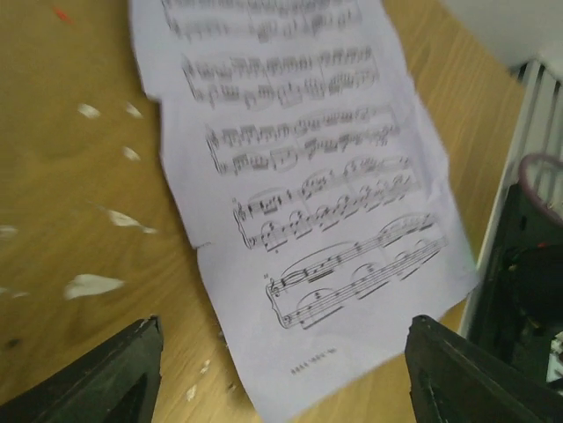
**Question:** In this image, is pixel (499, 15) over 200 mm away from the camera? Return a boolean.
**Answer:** true

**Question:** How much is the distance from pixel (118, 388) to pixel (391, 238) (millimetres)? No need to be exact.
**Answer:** about 202 mm

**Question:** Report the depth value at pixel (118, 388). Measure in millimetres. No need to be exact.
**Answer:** about 74 mm

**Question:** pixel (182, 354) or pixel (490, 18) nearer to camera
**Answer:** pixel (182, 354)

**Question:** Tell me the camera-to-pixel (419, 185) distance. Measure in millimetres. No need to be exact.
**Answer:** about 267 mm

